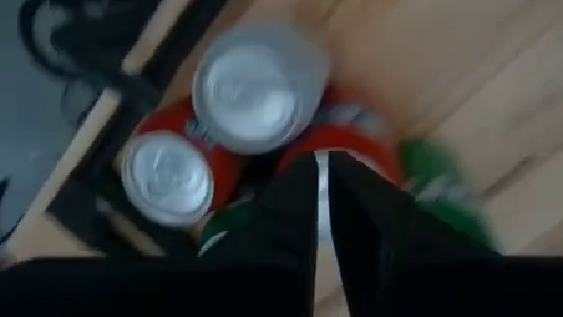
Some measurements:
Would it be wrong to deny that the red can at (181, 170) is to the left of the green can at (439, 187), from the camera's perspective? yes
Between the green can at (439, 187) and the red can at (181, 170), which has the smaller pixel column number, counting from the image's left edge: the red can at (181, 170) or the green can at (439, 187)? the red can
